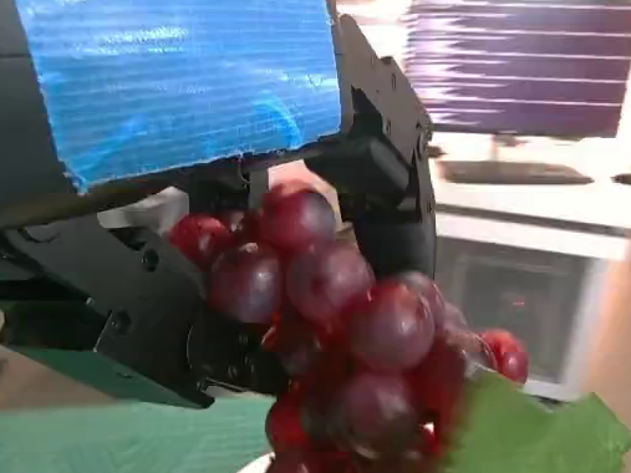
Question: what is distance of the point at 492,174 to the camera
A: 1.4 m
B: 0.7 m
Answer: A

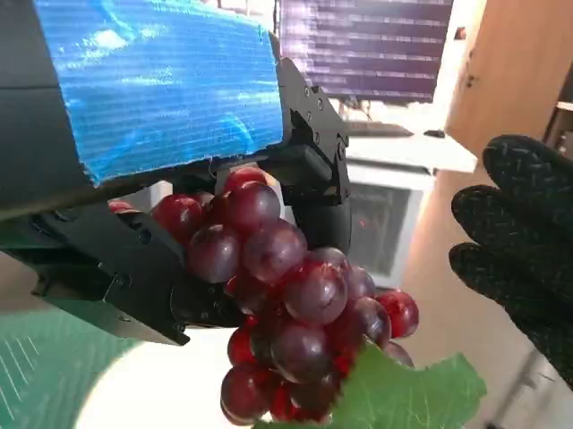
Question: what is distance of the point at 215,355 to the camera
Report lengths in m. Roughly is fine.
Answer: 0.3 m

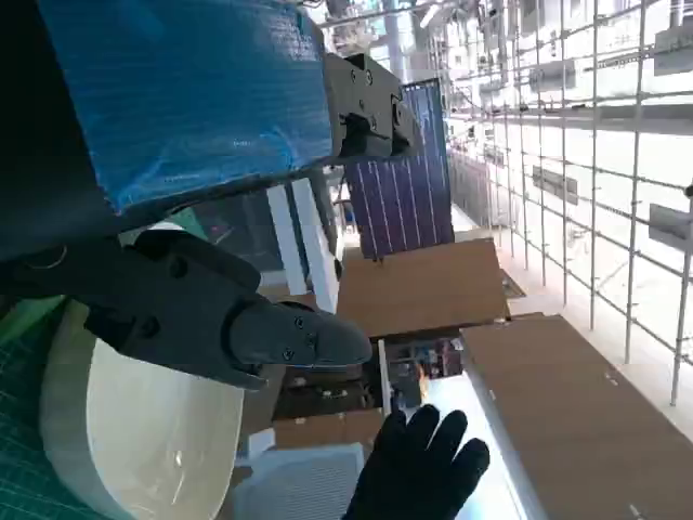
Question: what is distance of the point at 603,432 to the camera
A: 7.2 m
B: 4.0 m
C: 2.2 m
Answer: C

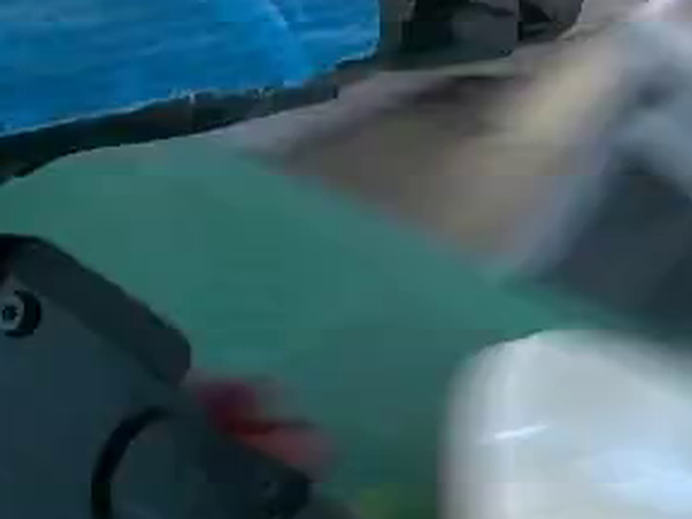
Question: what is distance of the point at 203,236 to the camera
A: 0.1 m
B: 0.2 m
C: 0.3 m
D: 0.4 m
Answer: D

